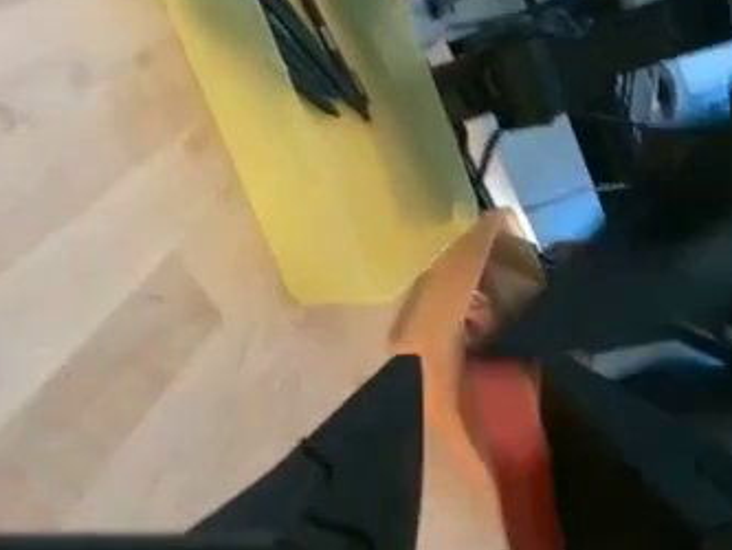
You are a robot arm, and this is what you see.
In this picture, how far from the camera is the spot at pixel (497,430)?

10.3 centimeters

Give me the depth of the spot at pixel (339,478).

6.7 centimeters

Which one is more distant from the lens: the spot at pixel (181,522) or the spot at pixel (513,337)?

the spot at pixel (181,522)

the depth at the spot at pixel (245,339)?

42.7 centimeters

